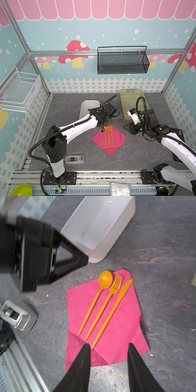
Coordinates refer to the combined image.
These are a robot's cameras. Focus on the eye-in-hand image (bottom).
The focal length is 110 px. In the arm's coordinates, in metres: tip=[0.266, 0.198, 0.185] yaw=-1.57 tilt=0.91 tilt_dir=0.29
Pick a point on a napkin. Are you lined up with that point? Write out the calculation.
Napkin: at (108, 344)
Where the gripper would land if lowered straight down: (134, 342)
Offset right in the image ≈ -0.058 m
Offset up in the image ≈ -0.003 m
Image right, in the arm's axes = (cos(yaw), sin(yaw)) = (cos(-1.57), sin(-1.57)) = (0.001, -1.000)
Image up, in the arm's axes = (-sin(yaw), cos(yaw)) = (1.000, 0.001)
Move = offset right × image right + offset up × image up = -0.058 × (0.001, -1.000) + (-0.003) × (1.000, 0.001) = (-0.003, 0.058) m
New position = tip + move = (0.266, 0.198) + (-0.003, 0.058) = (0.263, 0.256) m
Distance to move = √((-0.003)² + 0.058²) = 0.058 m
Lined up (within 0.02 m)? 0.058 ≥ 0.02, so no
